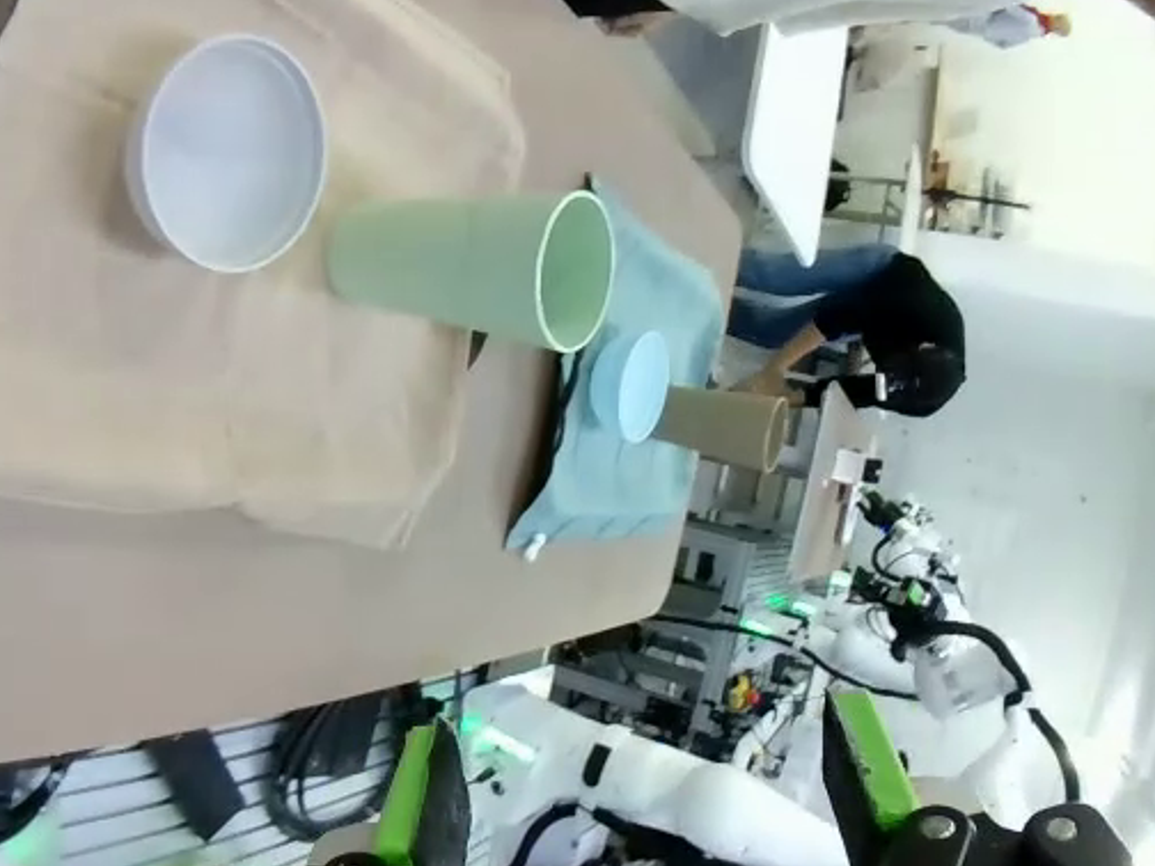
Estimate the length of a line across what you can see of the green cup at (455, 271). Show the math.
Physical span ≈ 17.5 cm
Endpoints: (328, 271), (613, 271)
Span in the image = 613 − 328 = 285 px
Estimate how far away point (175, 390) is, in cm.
42.6
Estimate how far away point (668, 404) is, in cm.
99.9
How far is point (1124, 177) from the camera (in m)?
3.38
